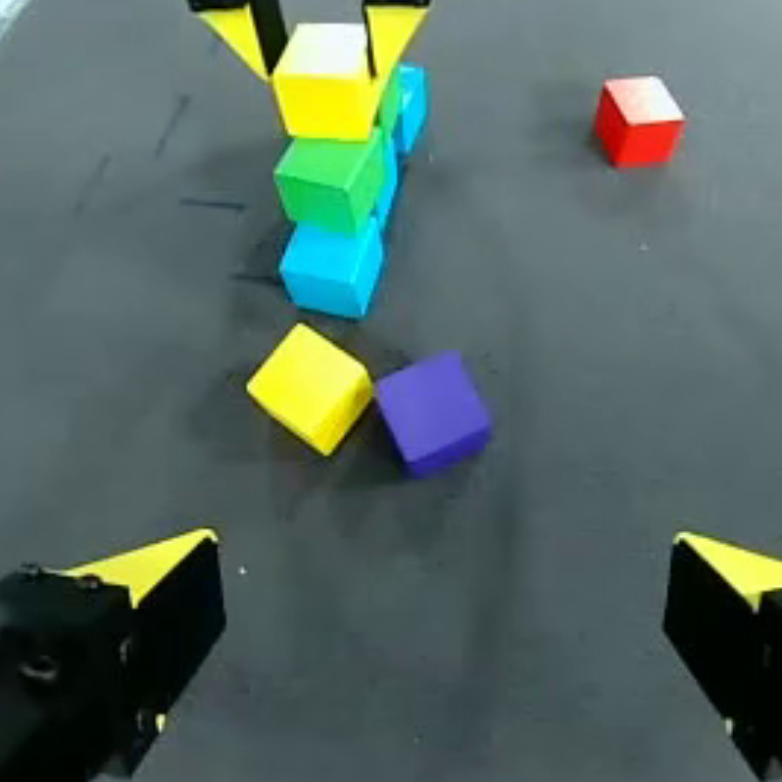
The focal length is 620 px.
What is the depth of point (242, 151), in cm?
28.9
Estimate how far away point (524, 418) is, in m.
0.228
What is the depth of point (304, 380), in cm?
20.4
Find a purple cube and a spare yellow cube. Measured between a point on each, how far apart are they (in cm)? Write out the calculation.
Purple cube: pixel (436, 413), depth ≈ 20.0 cm
Spare yellow cube: pixel (313, 386), depth ≈ 20.3 cm
Gap in the image plane ≈ 4.2 cm
Depth gap = 20.3 − 20.0 = 0.3 cm
Total distance = √(gap in the image plane² + depth gap²) = √(4.2² + 0.3²) = 4.2 cm
